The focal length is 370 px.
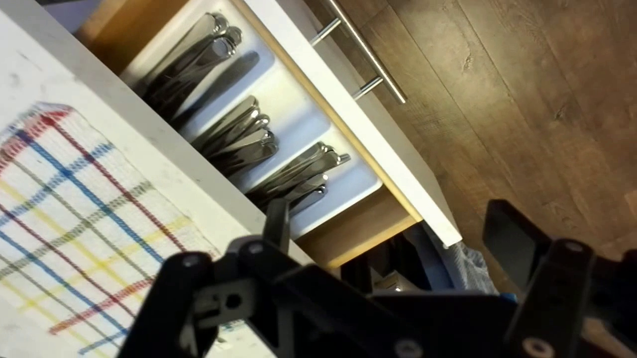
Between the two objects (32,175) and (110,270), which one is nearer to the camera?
(32,175)

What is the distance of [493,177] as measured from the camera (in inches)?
51.61

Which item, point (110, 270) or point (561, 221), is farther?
point (561, 221)

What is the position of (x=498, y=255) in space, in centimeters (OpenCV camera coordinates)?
(7.2, 3.1, 14.9)

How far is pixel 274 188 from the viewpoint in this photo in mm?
496

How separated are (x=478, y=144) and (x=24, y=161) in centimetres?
123.7

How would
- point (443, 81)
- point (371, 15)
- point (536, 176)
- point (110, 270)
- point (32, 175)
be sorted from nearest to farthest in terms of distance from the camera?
point (32, 175) → point (110, 270) → point (371, 15) → point (443, 81) → point (536, 176)

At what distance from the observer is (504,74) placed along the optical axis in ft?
3.713

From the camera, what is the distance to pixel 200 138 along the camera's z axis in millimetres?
450

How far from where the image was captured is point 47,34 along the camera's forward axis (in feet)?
0.883

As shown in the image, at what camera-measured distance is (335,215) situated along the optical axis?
1.721ft

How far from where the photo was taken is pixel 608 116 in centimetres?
117.9

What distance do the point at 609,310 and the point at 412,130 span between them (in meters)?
1.165

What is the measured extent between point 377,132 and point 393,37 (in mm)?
851

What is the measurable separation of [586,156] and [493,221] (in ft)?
4.542

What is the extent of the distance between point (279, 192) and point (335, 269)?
12.9cm

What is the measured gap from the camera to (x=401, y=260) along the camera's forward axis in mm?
668

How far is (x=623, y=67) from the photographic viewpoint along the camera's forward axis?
3.615 feet

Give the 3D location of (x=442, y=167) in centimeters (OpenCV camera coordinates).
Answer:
(43.3, -4.4, 130.5)

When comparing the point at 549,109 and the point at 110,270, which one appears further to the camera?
the point at 549,109

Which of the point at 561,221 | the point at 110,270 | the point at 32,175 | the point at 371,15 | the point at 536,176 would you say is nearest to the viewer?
the point at 32,175

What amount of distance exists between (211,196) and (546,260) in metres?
0.271

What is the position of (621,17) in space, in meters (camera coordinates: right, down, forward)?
(0.852, -0.461, 1.035)
